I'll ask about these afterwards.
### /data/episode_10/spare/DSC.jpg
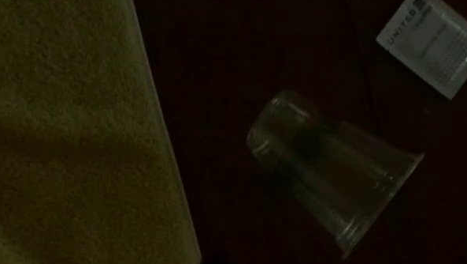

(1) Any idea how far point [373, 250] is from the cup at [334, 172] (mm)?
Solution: 85
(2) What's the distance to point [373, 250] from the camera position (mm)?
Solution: 445
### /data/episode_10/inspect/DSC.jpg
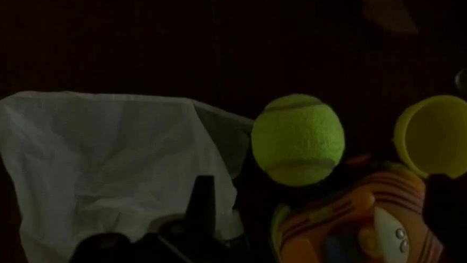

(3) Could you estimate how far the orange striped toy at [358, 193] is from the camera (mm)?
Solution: 261
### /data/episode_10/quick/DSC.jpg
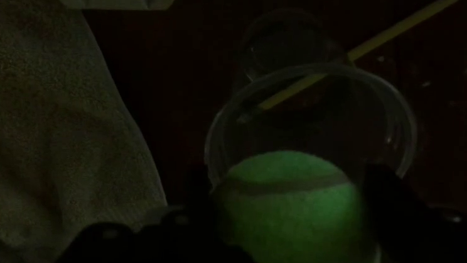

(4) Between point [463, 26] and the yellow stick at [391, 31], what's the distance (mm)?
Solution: 43
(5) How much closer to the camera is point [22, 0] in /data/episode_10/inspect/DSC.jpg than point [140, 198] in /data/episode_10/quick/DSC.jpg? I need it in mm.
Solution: 66
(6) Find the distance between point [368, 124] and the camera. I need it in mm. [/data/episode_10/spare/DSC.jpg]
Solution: 462
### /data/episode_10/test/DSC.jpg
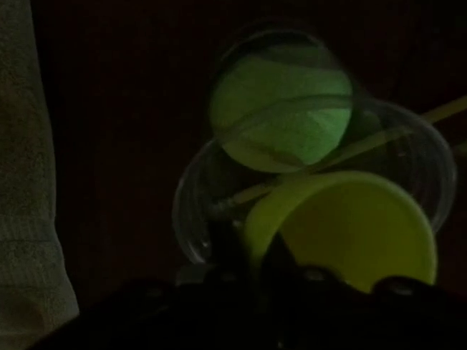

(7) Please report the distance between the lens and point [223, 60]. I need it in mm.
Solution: 255
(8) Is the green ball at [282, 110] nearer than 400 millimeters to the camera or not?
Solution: yes
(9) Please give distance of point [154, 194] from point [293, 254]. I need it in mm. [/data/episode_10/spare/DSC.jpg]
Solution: 118
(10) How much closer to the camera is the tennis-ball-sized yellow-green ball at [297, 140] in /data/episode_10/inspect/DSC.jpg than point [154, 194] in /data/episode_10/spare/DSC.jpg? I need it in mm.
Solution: 193
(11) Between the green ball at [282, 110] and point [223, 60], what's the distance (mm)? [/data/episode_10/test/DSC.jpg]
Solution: 62
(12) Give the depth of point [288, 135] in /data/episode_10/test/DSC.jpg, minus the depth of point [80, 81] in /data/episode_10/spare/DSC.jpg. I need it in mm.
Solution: -243
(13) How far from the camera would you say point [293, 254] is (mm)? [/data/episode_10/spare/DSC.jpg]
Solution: 443
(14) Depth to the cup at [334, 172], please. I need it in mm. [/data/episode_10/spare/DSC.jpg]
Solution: 405
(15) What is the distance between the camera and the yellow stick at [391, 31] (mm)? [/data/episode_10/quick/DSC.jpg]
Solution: 291
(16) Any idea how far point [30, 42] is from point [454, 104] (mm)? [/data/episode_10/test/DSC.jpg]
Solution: 216
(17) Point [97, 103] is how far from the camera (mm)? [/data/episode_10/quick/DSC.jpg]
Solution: 303
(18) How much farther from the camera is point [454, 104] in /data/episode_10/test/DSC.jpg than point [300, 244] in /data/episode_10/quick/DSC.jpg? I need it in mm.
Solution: 155
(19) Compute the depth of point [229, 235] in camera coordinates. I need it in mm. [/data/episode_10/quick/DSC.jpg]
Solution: 144
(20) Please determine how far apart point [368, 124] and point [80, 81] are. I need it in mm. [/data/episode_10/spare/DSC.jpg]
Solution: 226
